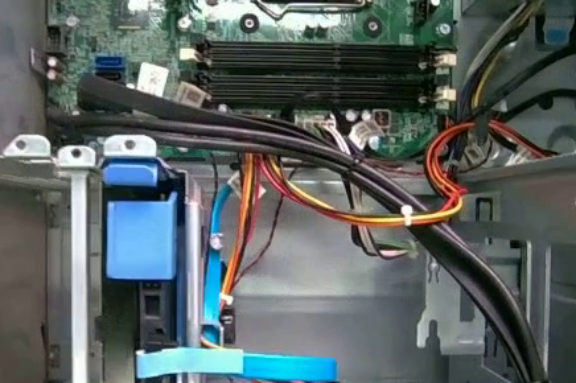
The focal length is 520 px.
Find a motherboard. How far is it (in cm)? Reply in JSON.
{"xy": [299, 19], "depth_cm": 31.3}
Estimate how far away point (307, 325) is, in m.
0.33
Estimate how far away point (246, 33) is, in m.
0.31
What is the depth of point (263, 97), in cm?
30.7
